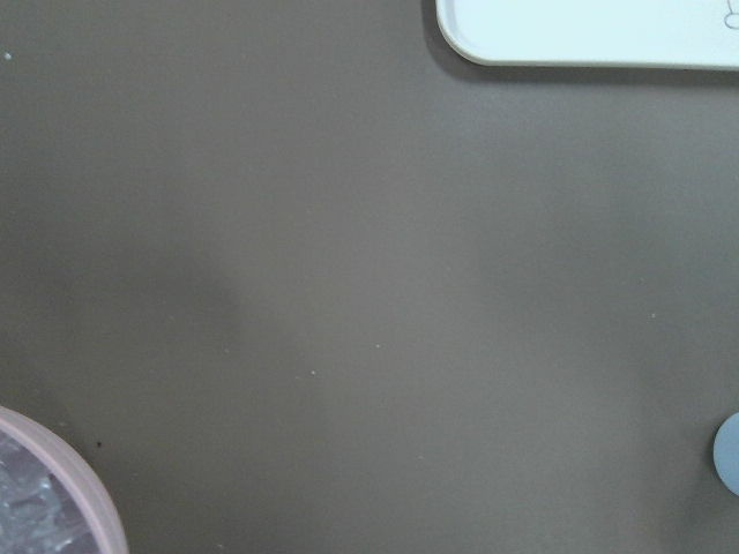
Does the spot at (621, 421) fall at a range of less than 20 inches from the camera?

Yes.

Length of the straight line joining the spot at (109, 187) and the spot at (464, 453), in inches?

~10.4 inches.

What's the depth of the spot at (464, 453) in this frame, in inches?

~12.9 inches.

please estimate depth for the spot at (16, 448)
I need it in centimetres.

~23.3 centimetres.

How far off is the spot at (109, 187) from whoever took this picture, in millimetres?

~315 millimetres.

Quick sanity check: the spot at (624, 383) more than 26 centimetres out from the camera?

Yes.

